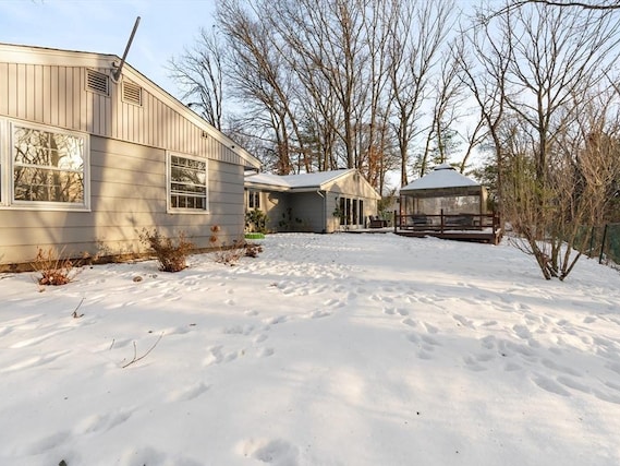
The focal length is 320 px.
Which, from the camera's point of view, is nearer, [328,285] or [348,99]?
[328,285]

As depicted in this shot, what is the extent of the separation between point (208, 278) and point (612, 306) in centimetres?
555

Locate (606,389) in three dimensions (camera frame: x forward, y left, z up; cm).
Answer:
(205, -190, -100)

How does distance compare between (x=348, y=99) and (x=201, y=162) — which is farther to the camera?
(x=348, y=99)

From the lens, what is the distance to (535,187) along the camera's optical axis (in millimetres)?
5827

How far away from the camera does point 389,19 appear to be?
67.4 ft

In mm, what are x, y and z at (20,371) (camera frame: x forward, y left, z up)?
(2108, 1883, -900)

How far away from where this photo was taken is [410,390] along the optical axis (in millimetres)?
2004

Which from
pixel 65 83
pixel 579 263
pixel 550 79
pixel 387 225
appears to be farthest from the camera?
pixel 387 225

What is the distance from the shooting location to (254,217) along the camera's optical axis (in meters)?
14.7

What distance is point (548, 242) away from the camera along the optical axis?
5902mm

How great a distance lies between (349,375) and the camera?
7.08 feet

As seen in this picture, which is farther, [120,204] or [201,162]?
[201,162]

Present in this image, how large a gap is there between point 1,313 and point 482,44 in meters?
22.6

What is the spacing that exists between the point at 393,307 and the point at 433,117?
84.9 ft

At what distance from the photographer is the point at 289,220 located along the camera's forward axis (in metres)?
17.3

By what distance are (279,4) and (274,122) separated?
8015 mm

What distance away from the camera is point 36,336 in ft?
8.76

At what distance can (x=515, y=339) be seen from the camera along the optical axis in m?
2.79

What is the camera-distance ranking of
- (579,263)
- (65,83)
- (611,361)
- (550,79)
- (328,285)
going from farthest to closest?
(550,79)
(579,263)
(65,83)
(328,285)
(611,361)

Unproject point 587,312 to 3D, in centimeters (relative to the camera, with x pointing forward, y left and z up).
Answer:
(372, -324, -93)

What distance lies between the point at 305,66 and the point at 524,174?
1961cm

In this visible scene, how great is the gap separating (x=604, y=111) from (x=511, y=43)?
15.7 metres
